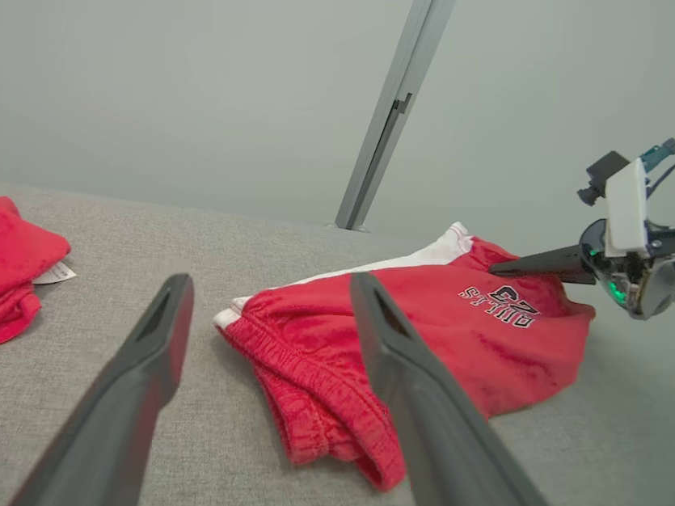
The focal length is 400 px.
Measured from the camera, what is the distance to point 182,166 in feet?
2.055

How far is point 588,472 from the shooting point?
263 mm

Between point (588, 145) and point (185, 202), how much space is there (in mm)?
795

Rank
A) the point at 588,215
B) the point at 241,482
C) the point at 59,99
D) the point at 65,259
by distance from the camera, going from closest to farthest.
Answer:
the point at 241,482
the point at 65,259
the point at 59,99
the point at 588,215

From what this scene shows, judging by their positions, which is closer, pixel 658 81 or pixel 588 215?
pixel 658 81

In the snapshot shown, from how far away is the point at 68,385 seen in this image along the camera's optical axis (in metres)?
0.185

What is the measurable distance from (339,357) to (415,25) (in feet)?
1.972

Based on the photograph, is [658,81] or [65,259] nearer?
[65,259]

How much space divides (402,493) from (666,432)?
243 millimetres

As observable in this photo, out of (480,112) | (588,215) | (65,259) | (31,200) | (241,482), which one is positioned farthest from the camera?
(588,215)

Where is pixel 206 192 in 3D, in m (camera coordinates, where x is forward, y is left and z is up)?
(0.668, 0.230, 0.105)

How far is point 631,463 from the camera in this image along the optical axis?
283 mm

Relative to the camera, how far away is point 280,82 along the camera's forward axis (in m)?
0.603

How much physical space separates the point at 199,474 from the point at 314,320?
0.291ft

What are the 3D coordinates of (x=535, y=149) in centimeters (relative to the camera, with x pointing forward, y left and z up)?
(82.5, -38.2, 20.4)

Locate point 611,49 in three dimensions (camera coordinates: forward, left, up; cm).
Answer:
(74.1, -48.4, 36.1)

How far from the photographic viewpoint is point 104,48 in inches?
19.48

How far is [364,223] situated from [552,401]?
21.64 inches

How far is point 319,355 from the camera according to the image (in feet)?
0.676

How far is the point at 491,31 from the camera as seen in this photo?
667mm

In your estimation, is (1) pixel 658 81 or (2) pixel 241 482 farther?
(1) pixel 658 81

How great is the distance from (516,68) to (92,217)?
71.6 centimetres

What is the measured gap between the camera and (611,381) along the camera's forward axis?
36.0cm
